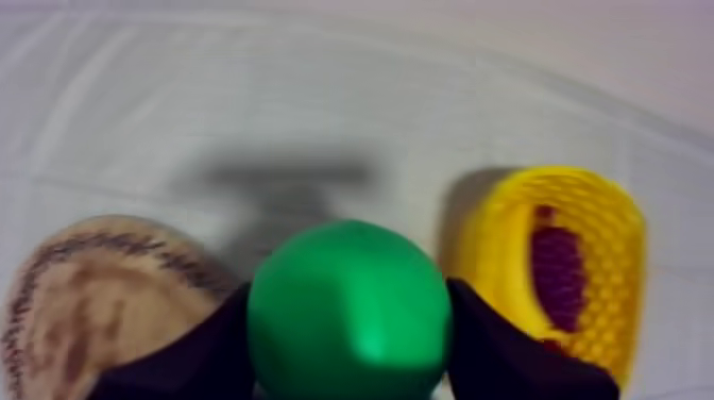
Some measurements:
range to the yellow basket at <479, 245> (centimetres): 30
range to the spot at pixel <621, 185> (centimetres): 44
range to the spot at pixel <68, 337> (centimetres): 31
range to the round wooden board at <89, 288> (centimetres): 32
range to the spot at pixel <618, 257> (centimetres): 35
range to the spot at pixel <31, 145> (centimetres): 33
